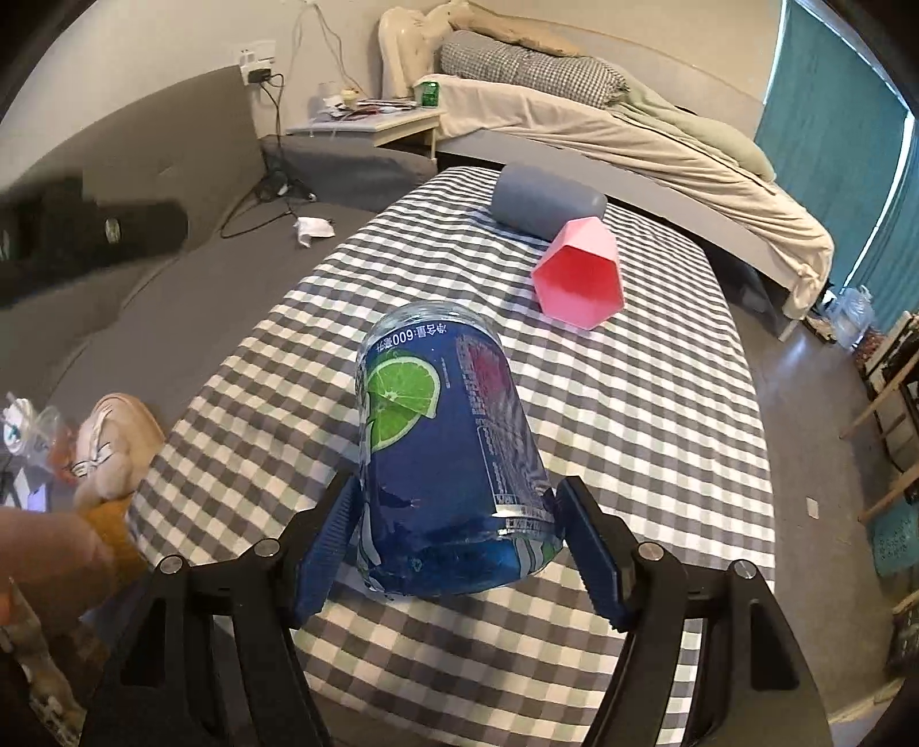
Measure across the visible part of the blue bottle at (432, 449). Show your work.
Actual span ≈ 5.6 cm
Endpoints: (361, 450), (536, 448)
Span in the image = sqrt((536 - 361)^2 + (450 - 448)^2) = 175 px
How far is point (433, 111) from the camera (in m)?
1.04
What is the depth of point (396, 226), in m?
0.32
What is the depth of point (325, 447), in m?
0.18
